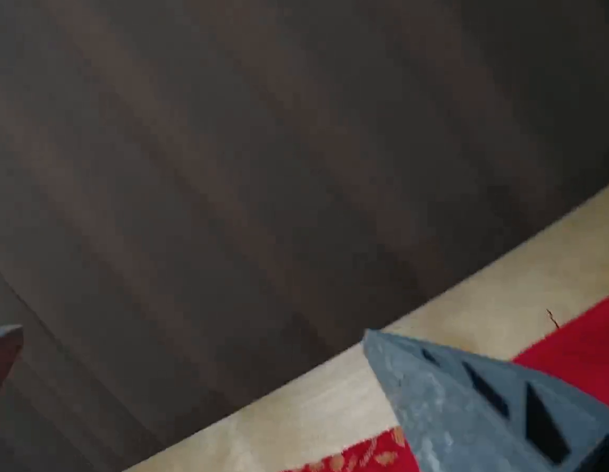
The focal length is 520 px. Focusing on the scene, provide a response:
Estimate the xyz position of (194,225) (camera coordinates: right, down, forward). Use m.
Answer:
(-0.201, -0.017, 0.962)

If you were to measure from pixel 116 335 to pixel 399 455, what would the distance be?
2.866ft

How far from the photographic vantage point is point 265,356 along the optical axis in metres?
1.084

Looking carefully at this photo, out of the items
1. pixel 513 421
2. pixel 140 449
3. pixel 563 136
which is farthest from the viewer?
pixel 140 449

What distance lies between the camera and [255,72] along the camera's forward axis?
849 mm

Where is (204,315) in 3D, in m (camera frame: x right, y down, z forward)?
(-0.196, 0.165, 1.041)

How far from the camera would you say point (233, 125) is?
88.6 cm

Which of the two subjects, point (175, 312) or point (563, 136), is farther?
point (175, 312)

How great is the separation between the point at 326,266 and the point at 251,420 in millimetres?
575

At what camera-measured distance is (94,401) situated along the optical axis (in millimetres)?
1112

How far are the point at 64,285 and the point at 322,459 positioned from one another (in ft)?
2.747

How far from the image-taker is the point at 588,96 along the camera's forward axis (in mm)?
876

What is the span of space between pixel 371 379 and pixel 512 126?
65.2cm

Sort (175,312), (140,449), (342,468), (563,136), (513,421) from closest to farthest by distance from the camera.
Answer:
1. (513,421)
2. (342,468)
3. (563,136)
4. (175,312)
5. (140,449)

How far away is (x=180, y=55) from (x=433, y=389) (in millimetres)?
841

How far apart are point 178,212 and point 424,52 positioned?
0.512 m

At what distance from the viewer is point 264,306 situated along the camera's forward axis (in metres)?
1.036

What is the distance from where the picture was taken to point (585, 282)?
0.345 m

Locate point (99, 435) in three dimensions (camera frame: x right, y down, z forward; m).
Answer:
(-0.465, 0.478, 1.147)

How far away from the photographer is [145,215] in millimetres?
953

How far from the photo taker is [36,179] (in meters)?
0.914

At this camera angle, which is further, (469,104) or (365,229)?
(365,229)
